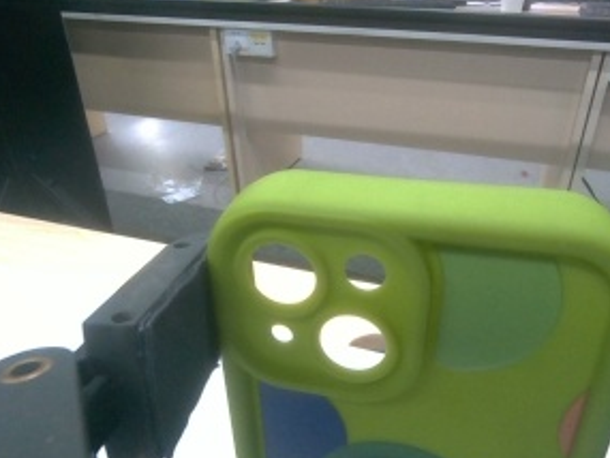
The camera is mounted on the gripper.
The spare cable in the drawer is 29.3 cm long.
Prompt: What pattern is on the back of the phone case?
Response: large coloured circles

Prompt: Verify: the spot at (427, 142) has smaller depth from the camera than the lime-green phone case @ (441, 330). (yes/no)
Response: No

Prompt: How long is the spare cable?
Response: The spare cable is 29.3 cm long.

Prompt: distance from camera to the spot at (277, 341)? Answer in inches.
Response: The spot at (277, 341) sits about 3.6 inches away.

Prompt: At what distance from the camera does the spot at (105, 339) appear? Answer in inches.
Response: Depth: 2.8 inches.

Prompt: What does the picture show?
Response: A dark gripper is beside an empty lime-green phone case with camera cutouts, with desk partitions in the background.

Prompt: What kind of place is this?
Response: an office or lab with desks

